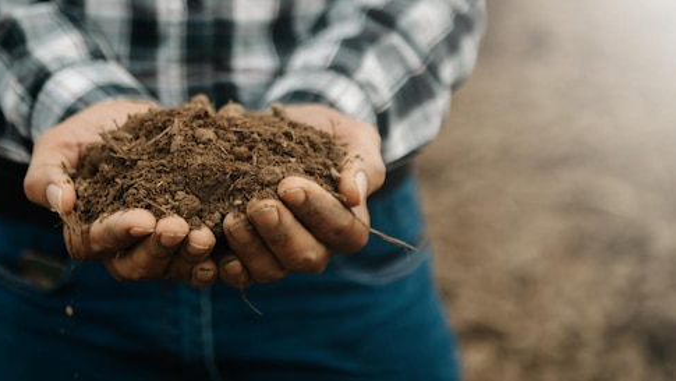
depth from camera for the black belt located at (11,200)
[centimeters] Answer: Approx. 101.8 centimeters
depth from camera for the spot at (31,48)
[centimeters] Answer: Approx. 100.6 centimeters
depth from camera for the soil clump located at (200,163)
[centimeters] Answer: Approx. 93.8 centimeters
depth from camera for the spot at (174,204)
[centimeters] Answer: Approx. 91.6 centimeters
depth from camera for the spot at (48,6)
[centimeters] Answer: Approx. 102.8 centimeters
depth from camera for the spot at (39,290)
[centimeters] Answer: Approx. 100.8 centimeters
